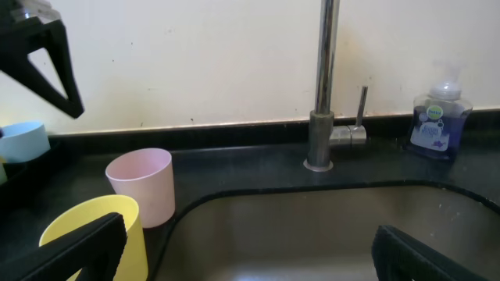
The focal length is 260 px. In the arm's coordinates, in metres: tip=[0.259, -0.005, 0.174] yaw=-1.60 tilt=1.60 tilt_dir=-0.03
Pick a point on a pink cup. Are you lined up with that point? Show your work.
Pink cup: pixel (141, 187)
Where the gripper would land if it went straight down: below the picture
Gap right in the picture ≈ -0.135 m
Gap up in the picture ≈ 0.162 m
Picture right, in the arm's axes = (cos(yaw), sin(yaw)) = (cos(-1.60), sin(-1.60)) = (-0.029, -1.000)
Picture up, in the arm's axes = (-sin(yaw), cos(yaw)) = (1.000, -0.029)
Move = gap right × picture right + gap up × picture up = -0.135 × (-0.029, -1.000) + 0.162 × (1.000, -0.029) = (0.166, 0.130) m
Target = tip + move = (0.259, -0.005) + (0.166, 0.130) = (0.425, 0.125) m
Distance to move = √(0.166² + 0.130²) = 0.211 m
Lined up (within 0.02 m)? 0.211 ≥ 0.02, so no
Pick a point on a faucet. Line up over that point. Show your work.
Faucet: pixel (324, 94)
Where the gripper would land if it went straight down: below the picture
Gap right in the picture ≈ 0.103 m
Gap up in the picture ≈ 0.300 m
Picture right, in the arm's axes = (cos(yaw), sin(yaw)) = (cos(-1.60), sin(-1.60)) = (-0.029, -1.000)
Picture up, in the arm's axes = (-sin(yaw), cos(yaw)) = (1.000, -0.029)
Move = gap right × picture right + gap up × picture up = 0.103 × (-0.029, -1.000) + 0.300 × (1.000, -0.029) = (0.297, -0.112) m
Target = tip + move = (0.259, -0.005) + (0.297, -0.112) = (0.556, -0.117) m
Distance to move = √(0.297² + (-0.112)²) = 0.317 m
Lined up to begin with (within 0.02 m)? 0.317 ≥ 0.02, so no
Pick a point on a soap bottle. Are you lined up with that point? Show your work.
Soap bottle: pixel (441, 117)
Where the gripper would land if it went straight down: below the picture
Gap right in the picture ≈ 0.295 m
Gap up in the picture ≈ 0.316 m
Picture right, in the arm's axes = (cos(yaw), sin(yaw)) = (cos(-1.60), sin(-1.60)) = (-0.029, -1.000)
Picture up, in the arm's axes = (-sin(yaw), cos(yaw)) = (1.000, -0.029)
Move = gap right × picture right + gap up × picture up = 0.295 × (-0.029, -1.000) + 0.316 × (1.000, -0.029) = (0.307, -0.304) m
Target = tip + move = (0.259, -0.005) + (0.307, -0.304) = (0.566, -0.309) m
Distance to move = √(0.307² + (-0.304)²) = 0.432 m
Lined up (within 0.02 m)? 0.432 ≥ 0.02, so no
